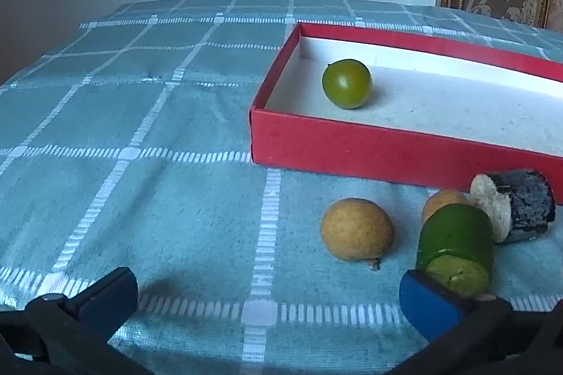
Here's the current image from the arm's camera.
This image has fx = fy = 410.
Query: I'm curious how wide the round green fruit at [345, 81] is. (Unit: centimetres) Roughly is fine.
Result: around 3 cm
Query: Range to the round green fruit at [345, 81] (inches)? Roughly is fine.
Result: around 10 in
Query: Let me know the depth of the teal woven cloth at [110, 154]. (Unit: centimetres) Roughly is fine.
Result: around 24 cm
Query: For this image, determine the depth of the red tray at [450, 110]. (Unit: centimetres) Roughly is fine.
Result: around 28 cm
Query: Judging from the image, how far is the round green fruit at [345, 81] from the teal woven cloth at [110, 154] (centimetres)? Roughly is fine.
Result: around 16 cm
